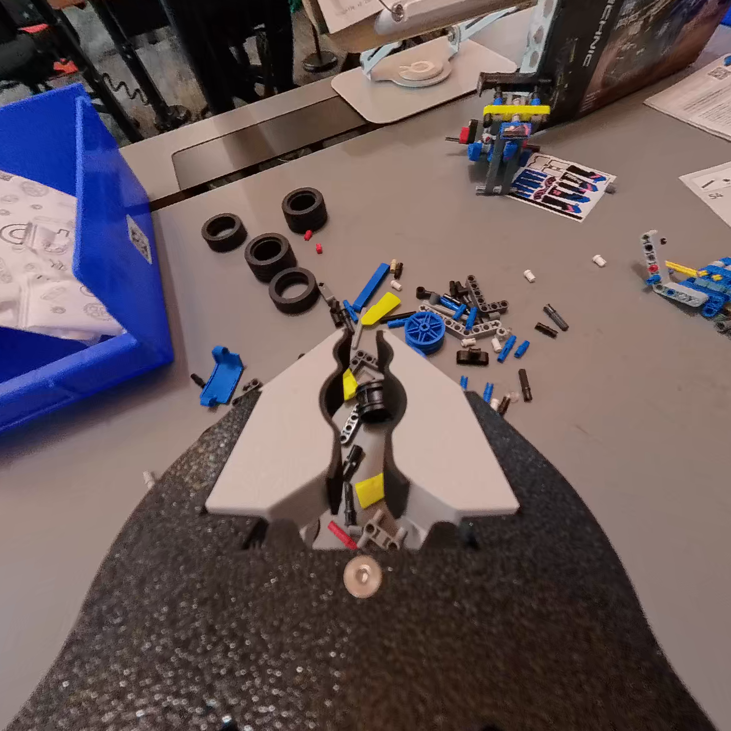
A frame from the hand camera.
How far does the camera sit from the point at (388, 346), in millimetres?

121

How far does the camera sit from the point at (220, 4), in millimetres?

1105

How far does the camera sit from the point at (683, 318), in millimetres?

230

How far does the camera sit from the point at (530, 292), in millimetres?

255

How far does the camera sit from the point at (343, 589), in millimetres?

49

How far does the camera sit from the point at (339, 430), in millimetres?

220

